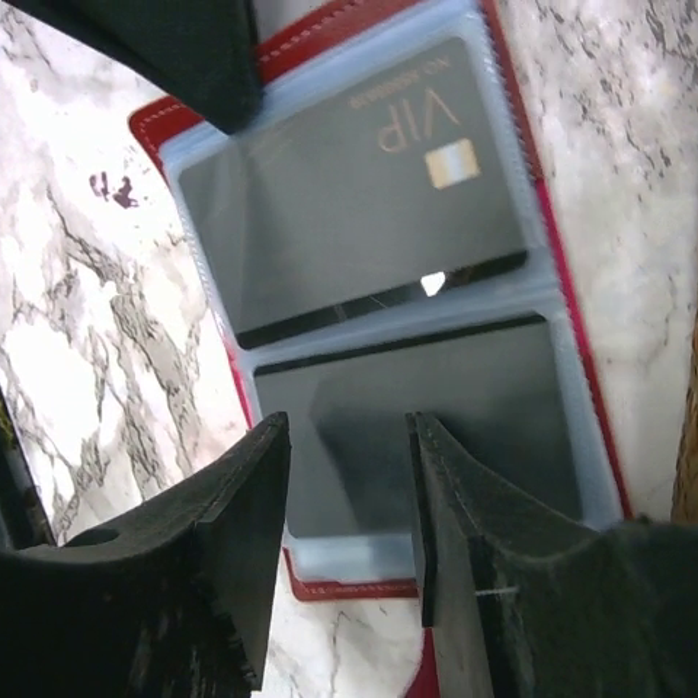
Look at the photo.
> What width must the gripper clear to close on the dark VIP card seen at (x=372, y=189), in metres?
about 0.050 metres
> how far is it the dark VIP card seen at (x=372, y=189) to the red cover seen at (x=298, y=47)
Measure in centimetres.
about 4.1 centimetres
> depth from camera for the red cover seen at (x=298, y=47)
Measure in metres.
about 0.142 metres
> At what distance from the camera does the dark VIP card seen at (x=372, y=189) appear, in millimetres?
about 141 millimetres
